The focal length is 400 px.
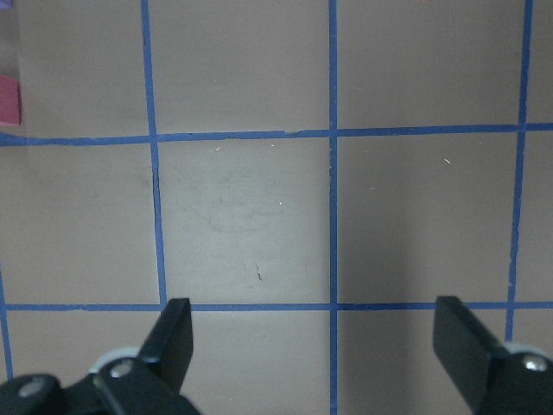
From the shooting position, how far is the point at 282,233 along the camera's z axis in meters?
0.55

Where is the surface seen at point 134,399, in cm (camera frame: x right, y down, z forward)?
(-3.2, 4.1, 8.5)

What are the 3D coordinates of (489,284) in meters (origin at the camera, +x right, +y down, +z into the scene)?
(0.279, 0.106, 0.546)

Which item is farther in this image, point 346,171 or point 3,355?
point 3,355

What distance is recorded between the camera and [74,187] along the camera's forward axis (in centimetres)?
55.5

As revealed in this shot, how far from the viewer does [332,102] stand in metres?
0.52

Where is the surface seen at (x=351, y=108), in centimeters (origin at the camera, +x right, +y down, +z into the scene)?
(8.7, -12.6, 52.2)

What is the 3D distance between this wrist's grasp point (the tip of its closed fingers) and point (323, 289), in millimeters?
408

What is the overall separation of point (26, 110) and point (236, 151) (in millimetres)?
290

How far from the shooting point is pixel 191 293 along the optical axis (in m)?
0.57

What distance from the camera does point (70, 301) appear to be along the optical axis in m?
0.58

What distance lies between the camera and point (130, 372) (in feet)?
0.32

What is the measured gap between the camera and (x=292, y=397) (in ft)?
1.91

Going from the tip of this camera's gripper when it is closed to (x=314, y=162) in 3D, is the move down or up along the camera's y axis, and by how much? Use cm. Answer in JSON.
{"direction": "up", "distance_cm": 9.6}

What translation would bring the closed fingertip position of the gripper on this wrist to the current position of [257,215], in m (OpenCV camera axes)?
(-0.046, -0.026, 0.389)

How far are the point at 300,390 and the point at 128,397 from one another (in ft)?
1.78

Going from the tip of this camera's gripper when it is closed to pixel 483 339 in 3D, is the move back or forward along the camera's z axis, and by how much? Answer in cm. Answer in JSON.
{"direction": "back", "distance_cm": 4.7}

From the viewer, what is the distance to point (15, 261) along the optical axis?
574 mm

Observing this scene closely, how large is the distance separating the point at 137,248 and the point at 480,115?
1.607 ft

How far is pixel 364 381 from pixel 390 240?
0.21m

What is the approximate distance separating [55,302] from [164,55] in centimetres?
38.0

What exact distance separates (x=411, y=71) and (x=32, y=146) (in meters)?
0.51

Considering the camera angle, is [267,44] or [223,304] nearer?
[267,44]

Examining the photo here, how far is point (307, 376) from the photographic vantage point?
0.58m
